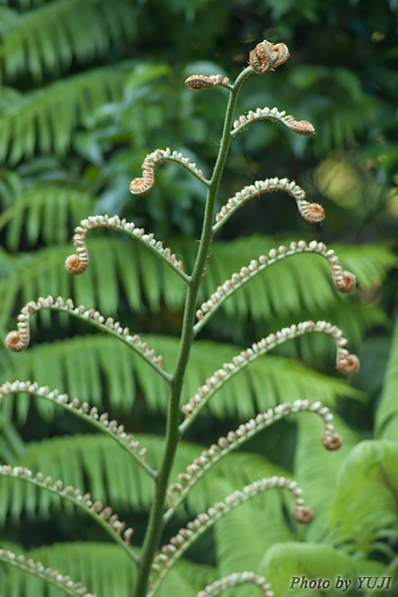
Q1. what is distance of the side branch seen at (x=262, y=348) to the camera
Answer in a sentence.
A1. Judging by eye, the side branch seen at (x=262, y=348) is 84.8 cm from the camera.

